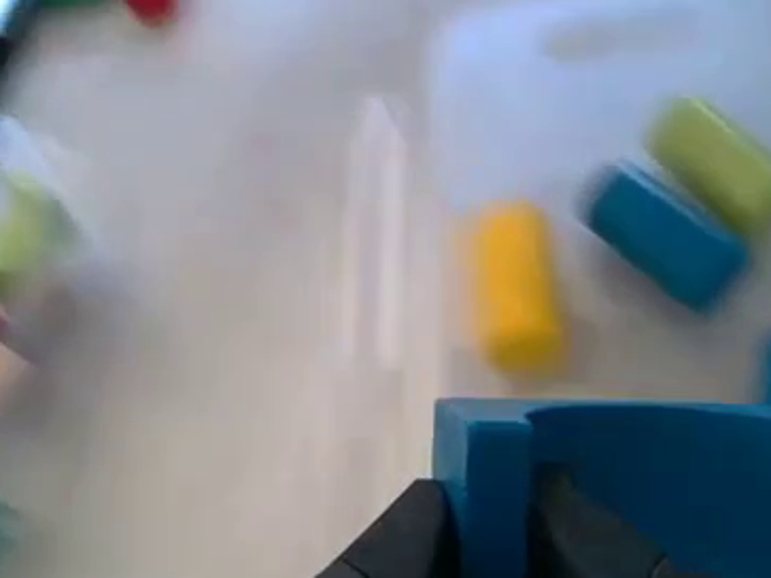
How wide is the blue notched block seen at 672,241 where the fingers would close on it? -> 3.0cm
How far into the scene is the blue notched block seen at 672,241, counting from the camera? -> 24.7cm
Which of the green block seen at 733,175 and the blue arch block seen at 752,485 is at the front, depth-wise? -> the blue arch block
Along whichever side is longest, how long is the blue notched block seen at 672,241? -> 6.0cm
